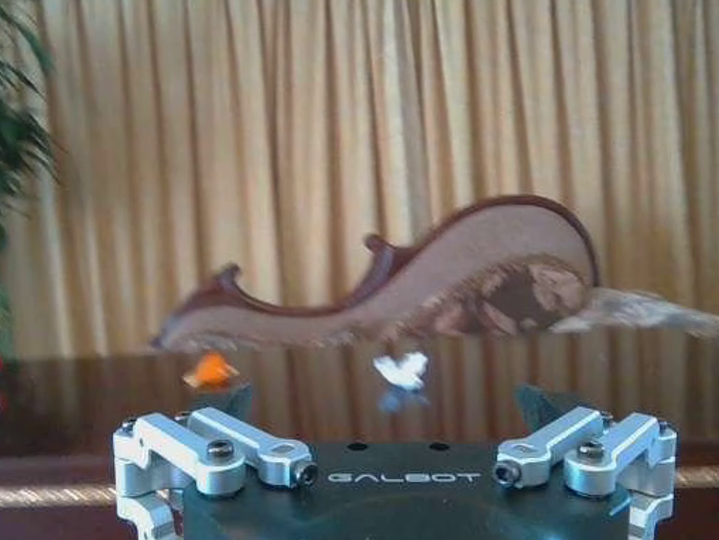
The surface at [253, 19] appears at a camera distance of 2586 mm.
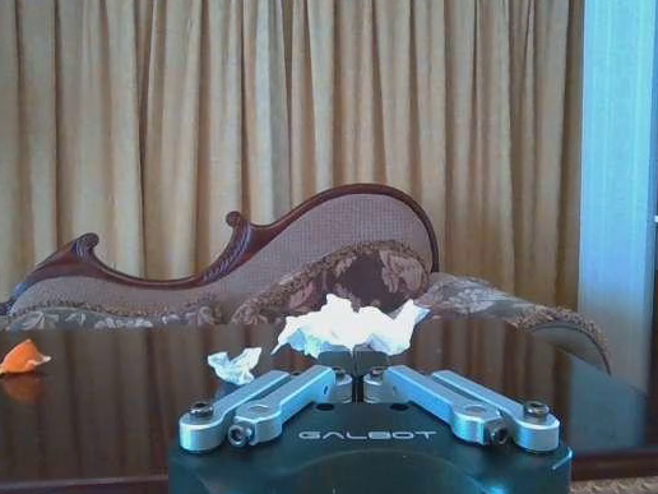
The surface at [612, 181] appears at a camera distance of 2040 mm.
